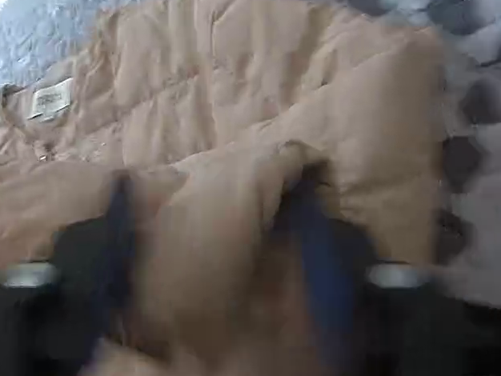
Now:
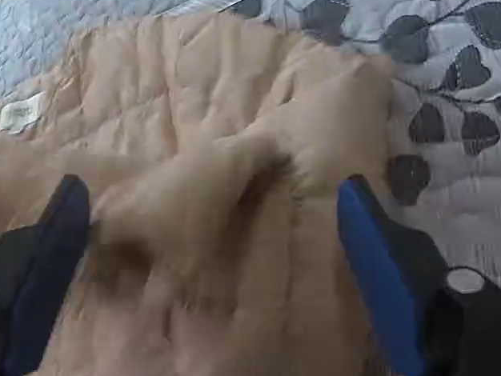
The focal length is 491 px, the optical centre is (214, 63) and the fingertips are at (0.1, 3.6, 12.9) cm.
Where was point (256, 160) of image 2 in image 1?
[297, 151]
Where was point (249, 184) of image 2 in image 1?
[286, 179]
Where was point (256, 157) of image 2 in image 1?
[297, 148]
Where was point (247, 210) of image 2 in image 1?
[289, 207]
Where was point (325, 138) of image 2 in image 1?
[369, 122]
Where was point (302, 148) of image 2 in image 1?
[346, 136]
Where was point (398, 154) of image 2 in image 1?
[449, 137]
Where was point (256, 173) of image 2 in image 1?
[294, 167]
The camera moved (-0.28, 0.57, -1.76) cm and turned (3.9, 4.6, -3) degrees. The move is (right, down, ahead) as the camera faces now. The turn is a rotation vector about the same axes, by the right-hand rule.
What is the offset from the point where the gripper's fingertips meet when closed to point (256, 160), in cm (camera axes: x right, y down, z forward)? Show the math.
Match in image 1: (297, 151)
Lens distortion: small
Corrected for the turn = (297, 151) rotated by (-3.9, -4.6, 3) degrees = (252, 188)
Disparity in y = 188 − 160 = 28 px
Pixels from centre = 188 − 63 = 125 px
Depth = (focal length × move down − pixels from centre × move ahead) ÷ disparity = (491 × 0.57 − 125 × (-1.76)) ÷ 28 = (279.87 − (-220)) ÷ 28 = 499.87 ÷ 28 = 17.9 cm
Right of the camera = (x − centre x) × depth ÷ focal length = (256 − 214) × 17.9 ÷ 491 = 1.5 cm
Down from the camera = (y − centre y) × depth ÷ focal length = (160 − 63) × 17.9 ÷ 491 = 3.5 cm
Offset = (right, down, depth) − fingertips = (1.5, 3.5, 17.9) − (0.1, 3.6, 12.9) = (1.4, -0.1, 5.0) cm
Between the fingers? no
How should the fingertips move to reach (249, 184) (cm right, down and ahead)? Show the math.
Match in image 1: (286, 179)
Lens distortion: small
Corrected for the turn = (286, 179) rotated by (-3.9, -4.6, 3) degrees = (240, 216)
Disparity in y = 216 − 184 = 32 px
Pixels from centre = 216 − 63 = 153 px
Depth = (focal length × move down − pixels from centre × move ahead) ÷ disparity = (491 × 0.57 − 153 × (-1.76)) ÷ 32 = (279.87 − (-269.28)) ÷ 32 = 549.15 ÷ 32 = 17.2 cm
Right of the camera = (x − centre x) × depth ÷ focal length = (249 − 214) × 17.2 ÷ 491 = 1.2 cm
Down from the camera = (y − centre y) × depth ÷ focal length = (184 − 63) × 17.2 ÷ 491 = 4.2 cm
Offset = (right, down, depth) − fingertips = (1.2, 4.2, 17.2) − (0.1, 3.6, 12.9) = (1.1, 0.6, 4.3) cm
Between the fingers? no
